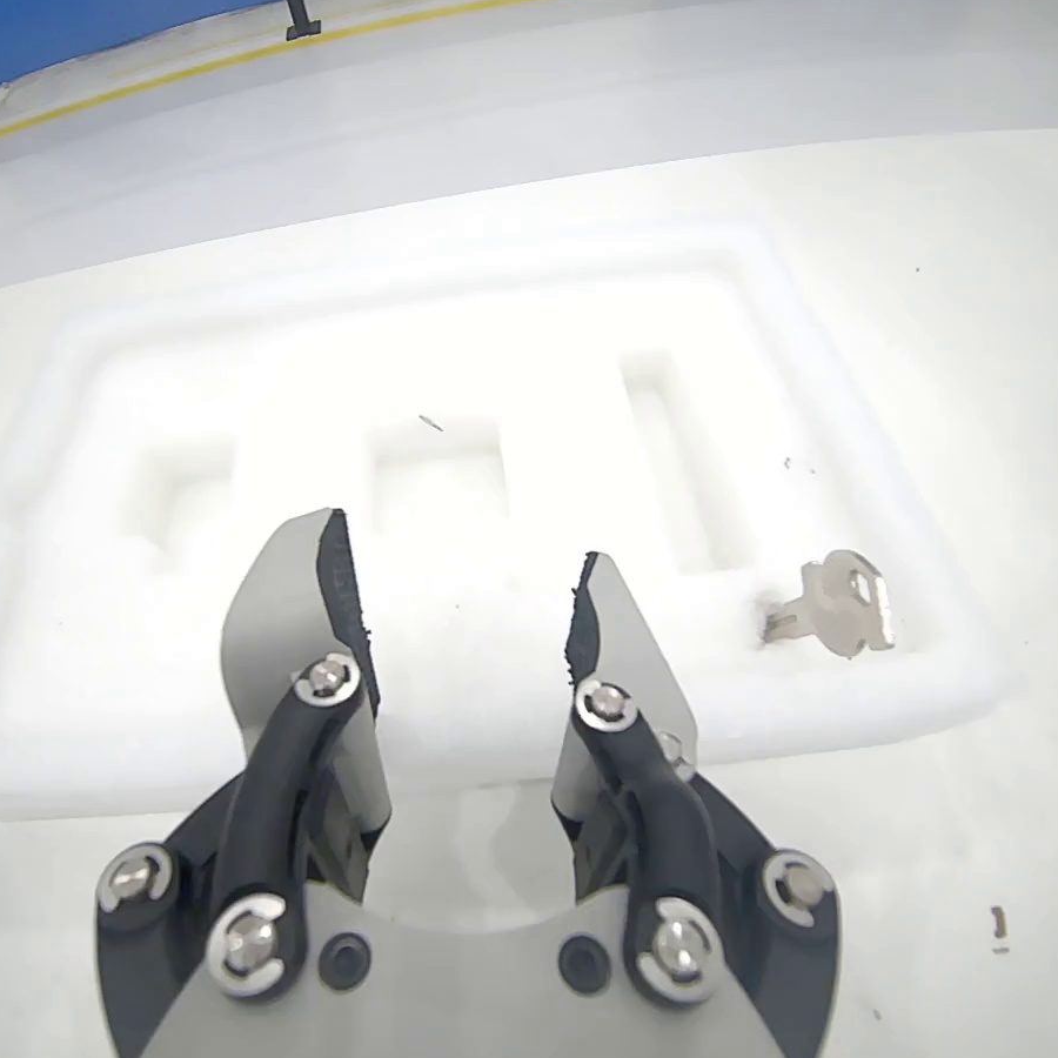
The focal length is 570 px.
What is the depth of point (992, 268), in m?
0.257
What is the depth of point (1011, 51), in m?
1.540
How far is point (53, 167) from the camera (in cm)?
177.8
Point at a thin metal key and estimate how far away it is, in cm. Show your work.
Location: (844, 607)
Endpoints: (827, 647), (847, 551)
Span in the image = √((847 − 827)² + (647 − 551)²) = 98 px
Physical span ≈ 2.5 cm
Distance = focal length × physical span ÷ span in the image = 570 × 2.5 ÷ 98 = 14.5 cm
